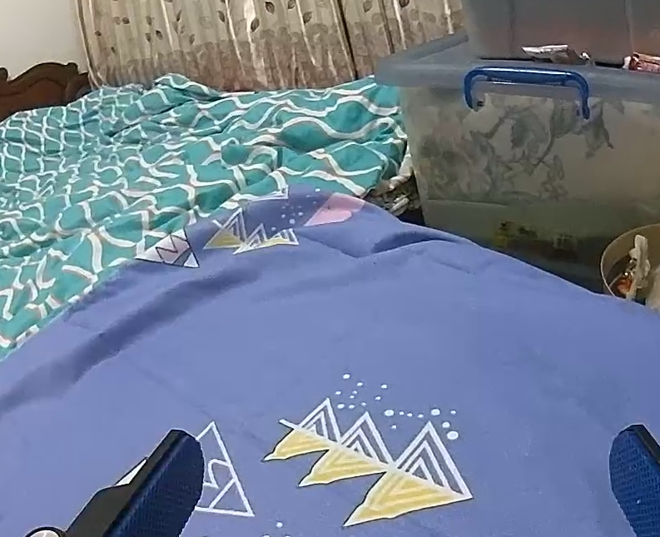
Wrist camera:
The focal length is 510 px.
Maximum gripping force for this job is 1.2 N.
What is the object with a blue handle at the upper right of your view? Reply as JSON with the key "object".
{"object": "plastic storage box"}
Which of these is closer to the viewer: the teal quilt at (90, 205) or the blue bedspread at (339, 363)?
The blue bedspread.
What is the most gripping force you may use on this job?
1.2 N
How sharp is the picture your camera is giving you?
It is somewhat soft and grainy, but the main objects are still easy to make out.
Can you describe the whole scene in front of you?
You are facing a bed with patterned fabric spread across it, purple in the foreground and teal and white behind. Plastic storage boxes are stacked on the right, and patterned curtains hang in the background. Two dark blue gripper fingers show at the bottom corners.
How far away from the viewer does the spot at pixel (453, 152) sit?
66.1 cm.
